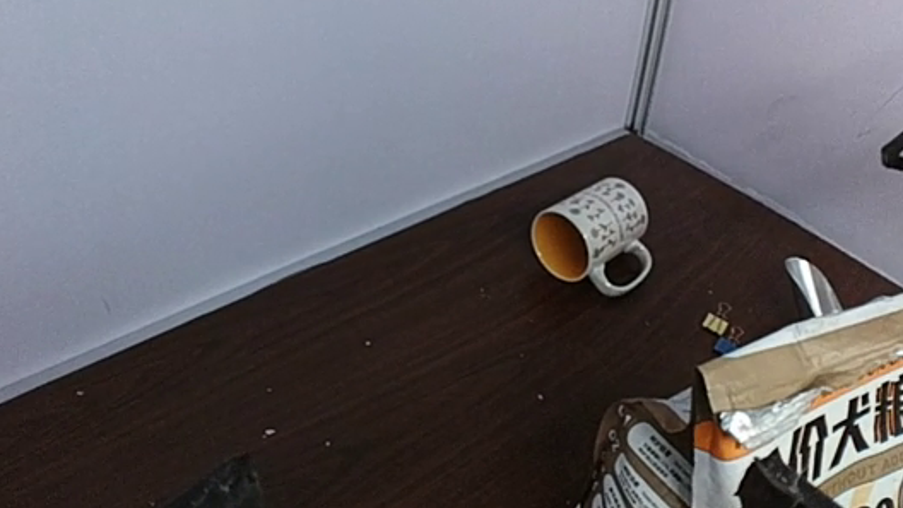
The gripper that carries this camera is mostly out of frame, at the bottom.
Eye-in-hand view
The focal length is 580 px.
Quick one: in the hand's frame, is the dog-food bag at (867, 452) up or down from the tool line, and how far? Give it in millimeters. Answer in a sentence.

In the end effector's frame, the vertical correction needed to align with the dog-food bag at (867, 452) is 171 mm down.

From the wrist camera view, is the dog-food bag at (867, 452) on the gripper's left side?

nope

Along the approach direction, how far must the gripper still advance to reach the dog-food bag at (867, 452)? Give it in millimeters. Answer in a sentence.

The remaining forward travel before the fingers are even with the dog-food bag at (867, 452) is 132 mm.

